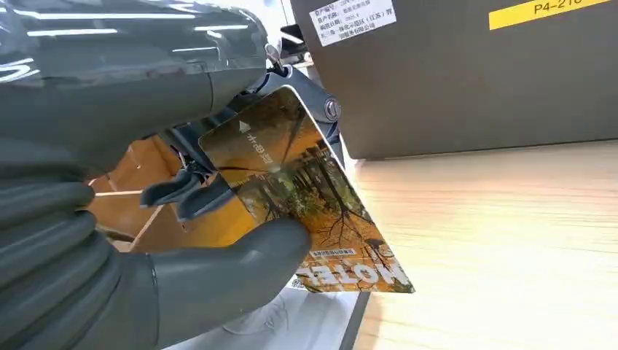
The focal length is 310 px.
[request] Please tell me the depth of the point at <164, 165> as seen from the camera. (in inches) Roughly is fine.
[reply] 10 inches
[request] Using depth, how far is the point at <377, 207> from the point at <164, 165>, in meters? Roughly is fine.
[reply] 0.18 meters
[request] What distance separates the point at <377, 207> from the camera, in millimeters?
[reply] 235 millimeters
